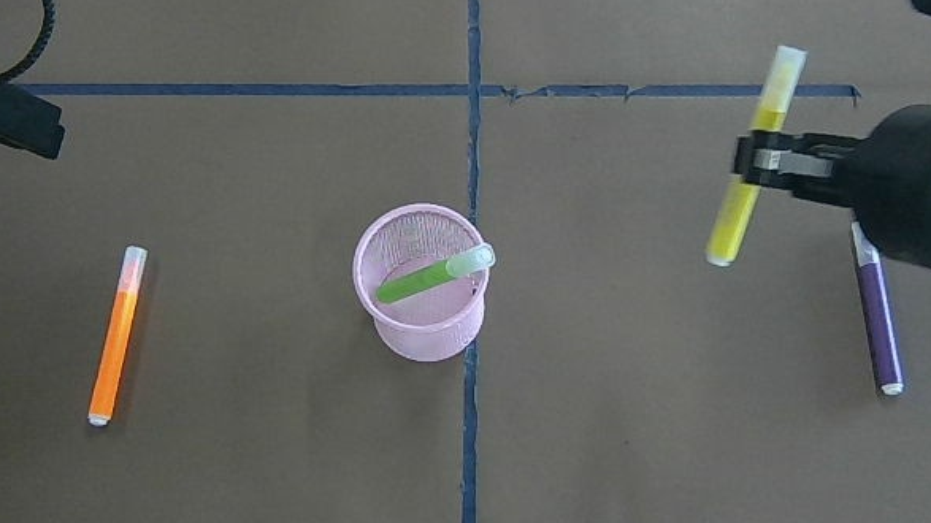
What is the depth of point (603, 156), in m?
0.884
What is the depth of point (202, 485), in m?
0.789
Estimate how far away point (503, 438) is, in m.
0.794
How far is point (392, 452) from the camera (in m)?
0.793
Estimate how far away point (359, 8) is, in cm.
92.9
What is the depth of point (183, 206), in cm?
85.9
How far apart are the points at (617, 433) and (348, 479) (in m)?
0.195
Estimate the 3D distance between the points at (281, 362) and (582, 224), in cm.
25.0
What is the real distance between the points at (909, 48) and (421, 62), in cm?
40.4
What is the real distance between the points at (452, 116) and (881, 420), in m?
0.398
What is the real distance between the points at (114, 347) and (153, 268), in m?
0.067
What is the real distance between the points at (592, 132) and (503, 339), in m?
0.186
